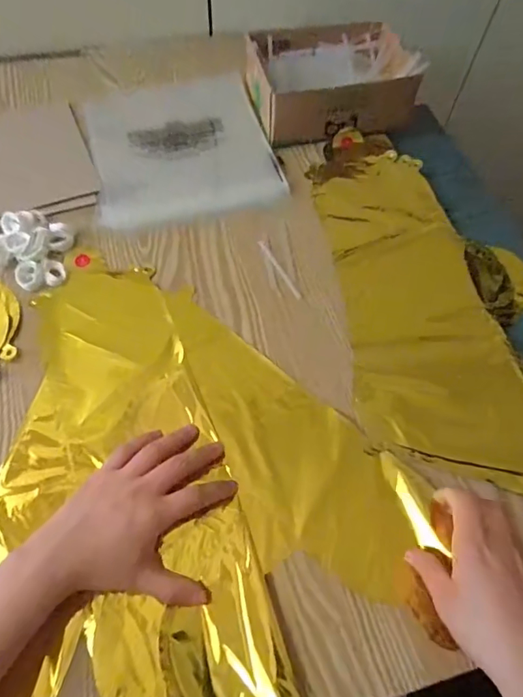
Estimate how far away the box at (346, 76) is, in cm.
59.4
